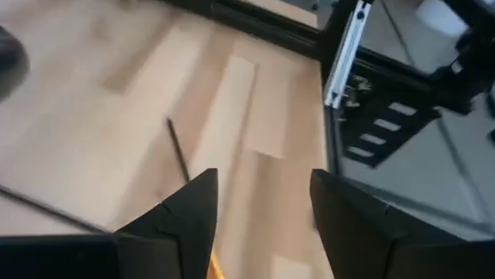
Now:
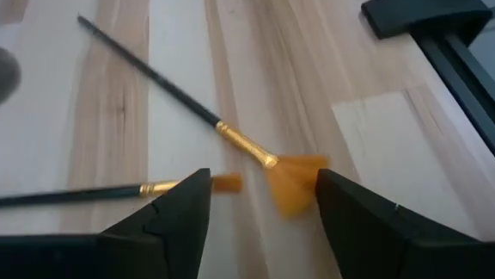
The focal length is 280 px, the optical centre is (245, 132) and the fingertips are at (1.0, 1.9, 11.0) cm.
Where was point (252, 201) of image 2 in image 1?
out of view
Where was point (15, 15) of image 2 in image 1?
[119, 89]
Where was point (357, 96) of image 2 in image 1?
[288, 256]
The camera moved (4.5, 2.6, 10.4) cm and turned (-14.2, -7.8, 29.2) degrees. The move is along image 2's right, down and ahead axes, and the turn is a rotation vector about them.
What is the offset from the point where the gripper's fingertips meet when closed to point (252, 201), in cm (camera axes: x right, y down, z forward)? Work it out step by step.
In image 1: out of view, so can't triangulate
Depth by eye: about 11.2 cm
Right of the camera = (x - centre x) * depth / focal length = (252 - 245) * 11.2 / 280 = 0.3 cm
Down from the camera = (y - centre y) * depth / focal length = (201 - 132) * 11.2 / 280 = 2.8 cm
Offset = (right, down, depth) - fingertips = (0.3, 2.8, 11.2) - (1.0, 1.9, 11.0) = (-0.7, 0.9, 0.2) cm
Would closing now pinch that exact spot? yes
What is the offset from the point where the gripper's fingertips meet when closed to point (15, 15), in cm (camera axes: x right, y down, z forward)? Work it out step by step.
In image 1: (119, 89)
Lens distortion: small
Corrected for the turn = (119, 89) rotated by (14.2, 7.8, -29.2) degrees = (135, 80)
Shift in x = 135 - 15 = 120 px
Pixels from centre = 135 - 245 = -110 px
Depth = (focal length * move right - pixels from centre * move ahead) / shift = (280 * 4.5 - (-110) * 10.4) / 120 = (1260 - (-1144)) / 120 = 2404 / 120 = 20.0 cm
Right of the camera: about -16.8 cm
Down from the camera: about -8.5 cm
Offset = (right, down, depth) - fingertips = (-16.8, -8.5, 20.0) - (1.0, 1.9, 11.0) = (-17.8, -10.4, 9.0) cm
Would closing now pinch that exact spot? no
